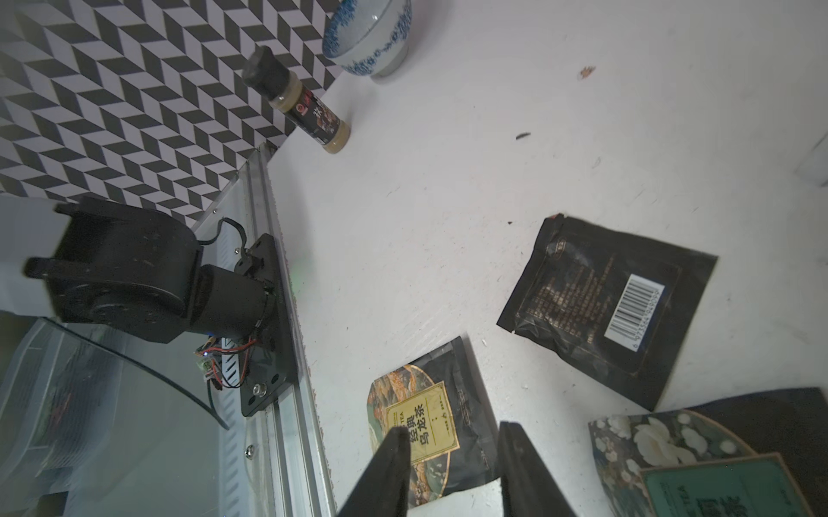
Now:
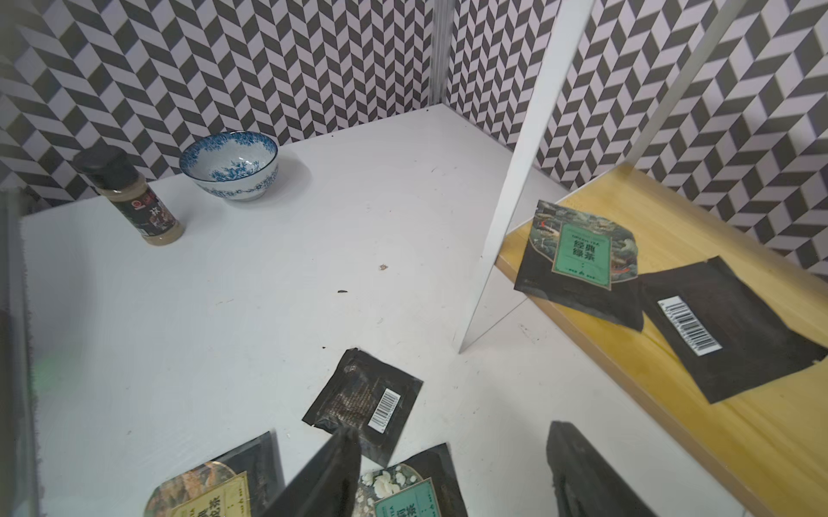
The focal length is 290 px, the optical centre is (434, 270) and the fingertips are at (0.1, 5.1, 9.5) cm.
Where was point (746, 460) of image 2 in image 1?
out of view
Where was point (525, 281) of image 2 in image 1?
out of view
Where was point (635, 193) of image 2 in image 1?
out of view
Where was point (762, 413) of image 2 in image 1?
out of view
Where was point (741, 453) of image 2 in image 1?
out of view
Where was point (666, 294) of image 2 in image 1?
out of view
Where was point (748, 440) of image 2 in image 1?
out of view
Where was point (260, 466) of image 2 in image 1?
[458, 377]
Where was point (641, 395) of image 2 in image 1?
out of view
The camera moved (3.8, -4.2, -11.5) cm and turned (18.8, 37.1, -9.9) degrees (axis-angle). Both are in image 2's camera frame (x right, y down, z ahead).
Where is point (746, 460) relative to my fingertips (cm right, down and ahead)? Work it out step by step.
Same point in image 1: out of view, so can't triangulate
Estimated depth ≈ 13.5 cm
Right of the camera ≈ 14.6 cm
Down from the camera ≈ 8.3 cm
From the fingertips = (right, down, depth) - fingertips = (14.6, 8.3, 13.5) - (0.1, 5.1, 9.5) = (14.5, 3.2, 4.0) cm
Would the fingertips close on that exact spot? no
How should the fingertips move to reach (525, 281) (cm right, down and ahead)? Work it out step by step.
Same point in image 1: out of view, so can't triangulate
Estimated depth ≈ 17.9 cm
Right of the camera = (x - centre x) · depth / focal length = (525 - 434) · 17.9 / 290 = 5.6 cm
Down from the camera = (y - centre y) · depth / focal length = (281 - 270) · 17.9 / 290 = 0.7 cm
From the fingertips = (right, down, depth) - fingertips = (5.6, 0.7, 17.9) - (0.1, 5.1, 9.5) = (5.5, -4.4, 8.4) cm
Would the fingertips close on that exact spot? no
